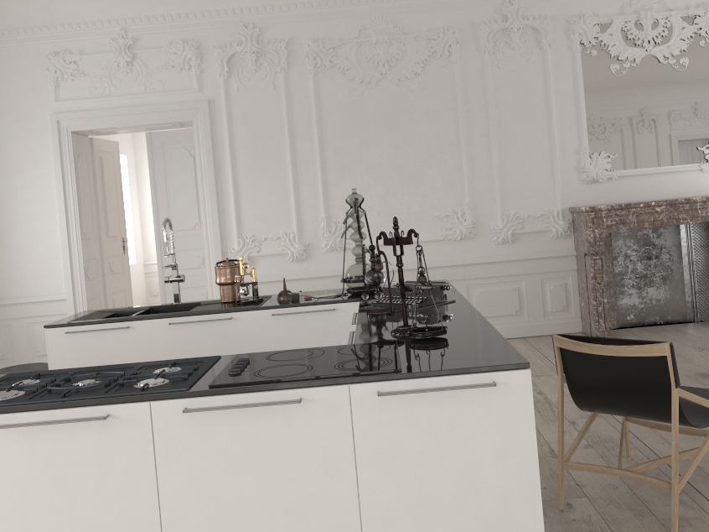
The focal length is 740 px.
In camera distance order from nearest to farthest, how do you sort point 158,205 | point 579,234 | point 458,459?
point 458,459, point 579,234, point 158,205

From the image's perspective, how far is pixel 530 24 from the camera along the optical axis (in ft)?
23.2

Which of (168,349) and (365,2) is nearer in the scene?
(168,349)

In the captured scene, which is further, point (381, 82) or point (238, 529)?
point (381, 82)

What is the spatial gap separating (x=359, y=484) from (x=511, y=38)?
5.73 meters

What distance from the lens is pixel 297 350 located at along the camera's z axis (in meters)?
2.90

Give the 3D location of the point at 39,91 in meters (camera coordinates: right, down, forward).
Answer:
(-3.11, -1.72, 7.27)

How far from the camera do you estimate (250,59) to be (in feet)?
23.5

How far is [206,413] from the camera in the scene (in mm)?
2391

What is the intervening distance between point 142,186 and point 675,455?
35.9ft

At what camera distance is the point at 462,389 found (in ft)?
7.76

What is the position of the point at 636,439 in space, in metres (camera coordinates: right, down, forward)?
(1.57, 0.96, 4.18)

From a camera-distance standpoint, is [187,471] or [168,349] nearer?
[187,471]

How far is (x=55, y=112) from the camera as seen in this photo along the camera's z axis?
23.9ft

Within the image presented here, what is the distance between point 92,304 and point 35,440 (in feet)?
18.2

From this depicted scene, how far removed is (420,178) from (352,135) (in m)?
0.79

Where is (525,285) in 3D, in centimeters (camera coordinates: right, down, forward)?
(168, 19, 729)

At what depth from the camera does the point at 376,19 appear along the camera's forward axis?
7119 mm

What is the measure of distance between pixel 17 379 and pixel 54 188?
495 centimetres

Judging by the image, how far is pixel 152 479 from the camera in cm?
241

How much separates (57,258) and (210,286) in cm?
155

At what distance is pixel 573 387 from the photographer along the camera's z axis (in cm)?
341

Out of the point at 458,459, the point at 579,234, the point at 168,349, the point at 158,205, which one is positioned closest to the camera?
the point at 458,459
